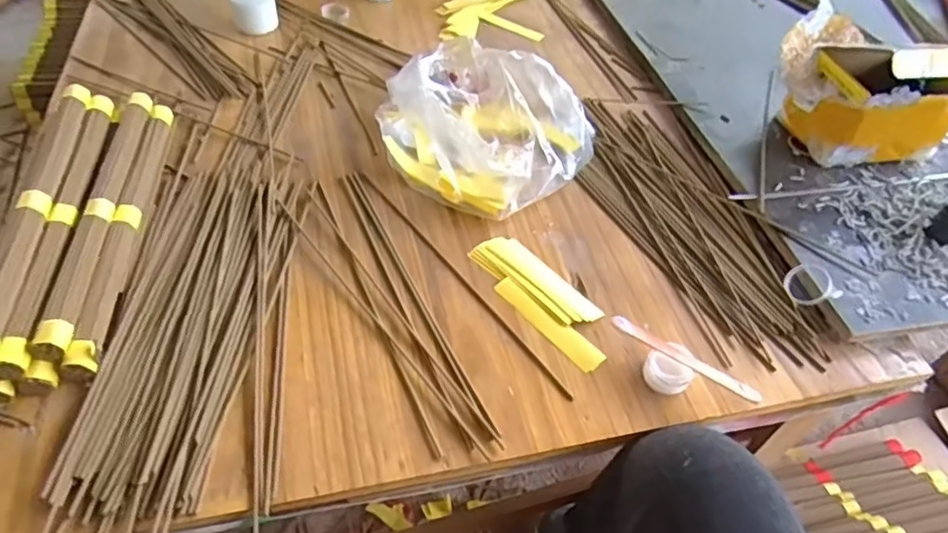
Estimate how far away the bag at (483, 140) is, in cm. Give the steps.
Edge pixels: (378, 128), (593, 128)
Actual span ≈ 22.9 cm
Apparent span = 593 - 378 = 215 px
Focal length ≈ 590 px
Depth = focal length · actual span / apparent span = 590 · 22.9 / 215 = 62.8 cm
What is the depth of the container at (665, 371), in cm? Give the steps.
Edge pixels: (641, 373), (696, 373)
Actual span ≈ 4.4 cm
Apparent span = 696 - 641 = 55 px
Depth = focal length · actual span / apparent span = 590 · 4.4 / 55 = 47.2 cm
